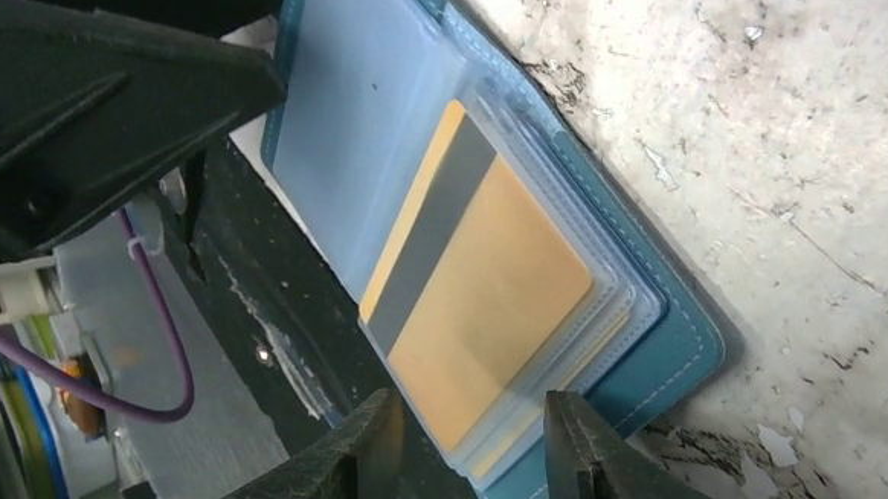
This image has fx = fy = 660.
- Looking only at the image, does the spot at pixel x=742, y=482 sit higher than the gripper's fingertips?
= No
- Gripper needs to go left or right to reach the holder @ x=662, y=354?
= right
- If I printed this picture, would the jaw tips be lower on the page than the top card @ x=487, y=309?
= Yes
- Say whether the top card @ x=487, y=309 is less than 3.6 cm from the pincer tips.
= Yes
